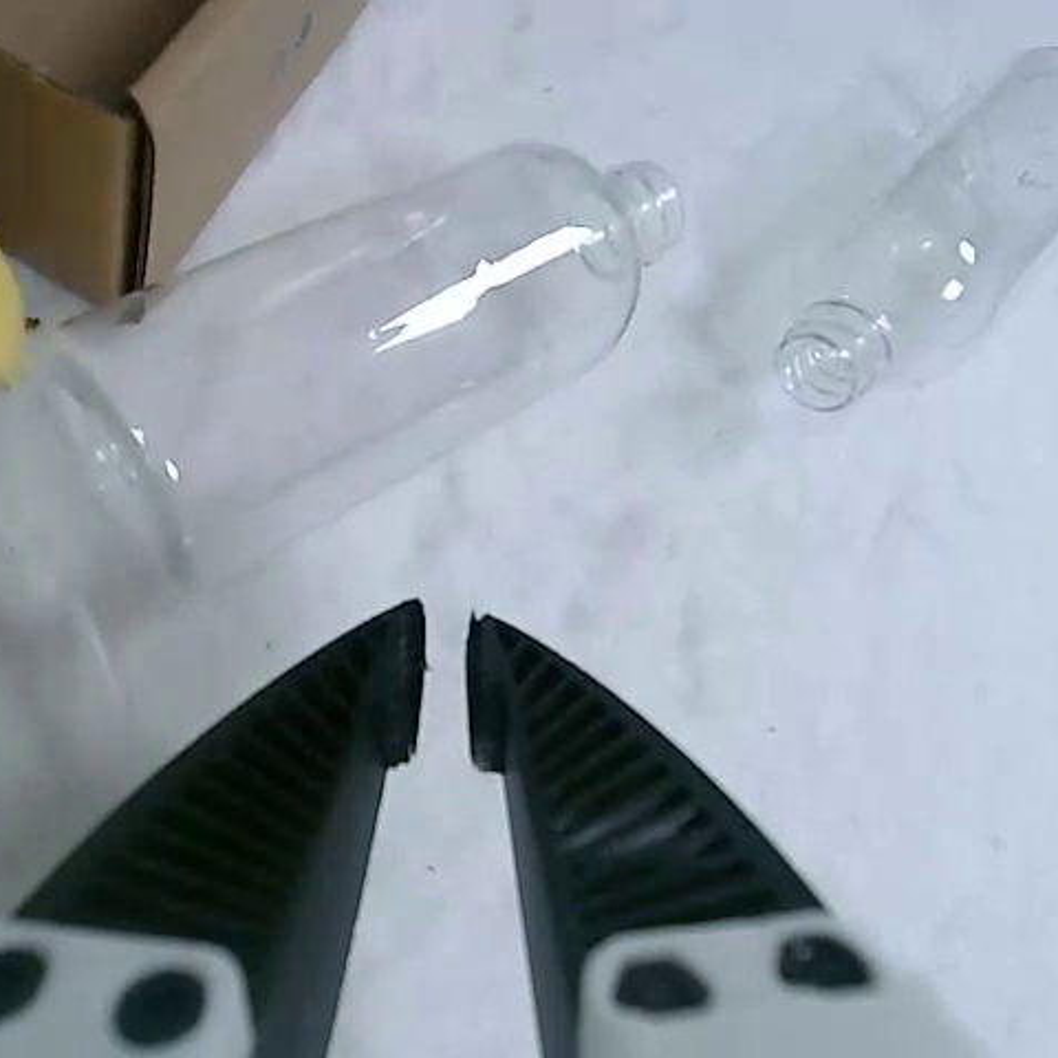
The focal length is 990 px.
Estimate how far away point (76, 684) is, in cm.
15.3
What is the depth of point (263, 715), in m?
0.11
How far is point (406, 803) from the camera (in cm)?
16.5
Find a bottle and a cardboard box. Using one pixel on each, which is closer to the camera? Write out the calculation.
Bottle: pixel (902, 292), depth ≈ 21.4 cm
Cardboard box: pixel (93, 122), depth ≈ 12.9 cm
Comparison: 12.9 < 21.4
Closer to the camera: cardboard box
